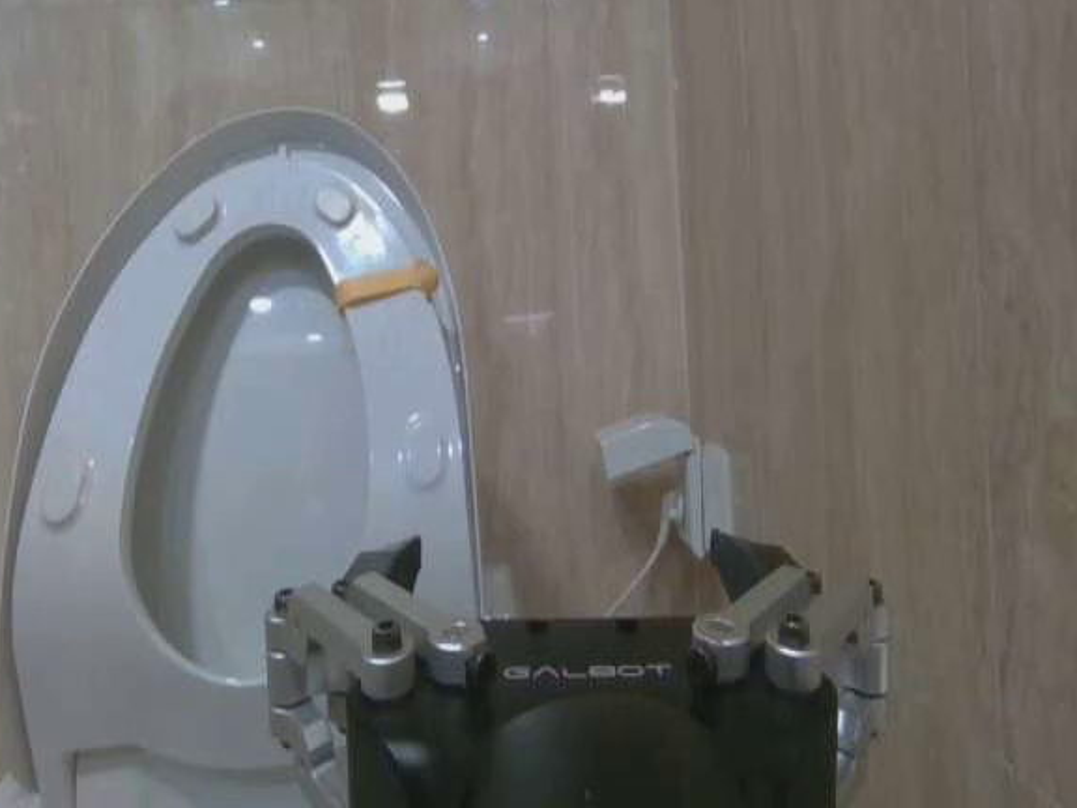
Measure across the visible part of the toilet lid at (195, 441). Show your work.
Actual size ≈ 37.9 cm
Opposite edges: (18, 458), (466, 416)
Apparent size = √((466 - 18)² + (458 - 416)²) = 450 px
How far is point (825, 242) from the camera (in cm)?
51.5
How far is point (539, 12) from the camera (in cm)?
89.8
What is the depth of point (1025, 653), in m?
0.322
